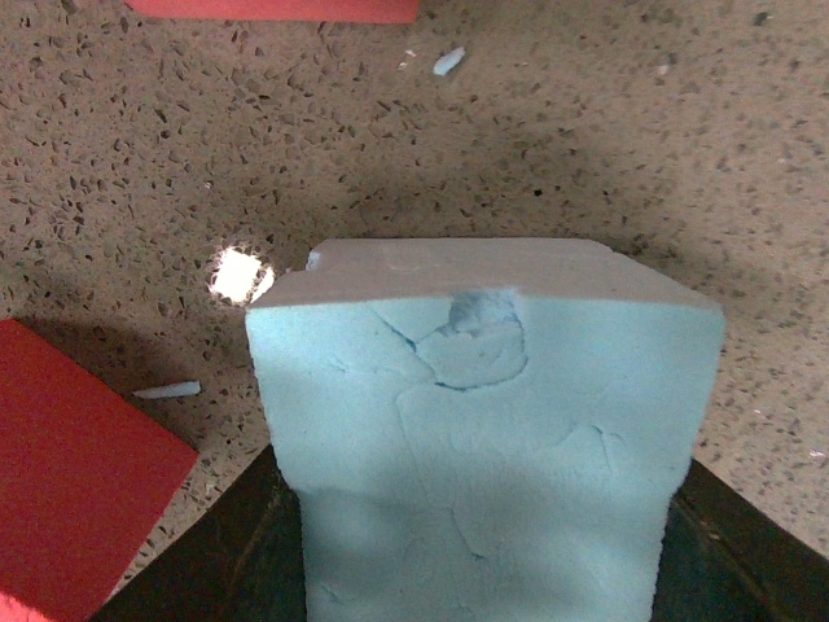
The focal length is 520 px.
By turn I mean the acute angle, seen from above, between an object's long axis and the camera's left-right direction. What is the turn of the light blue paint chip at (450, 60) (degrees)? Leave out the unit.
43

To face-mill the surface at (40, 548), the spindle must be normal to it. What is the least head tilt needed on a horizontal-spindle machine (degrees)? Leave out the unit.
8

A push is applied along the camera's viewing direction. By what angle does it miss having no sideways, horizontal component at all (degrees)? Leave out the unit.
15

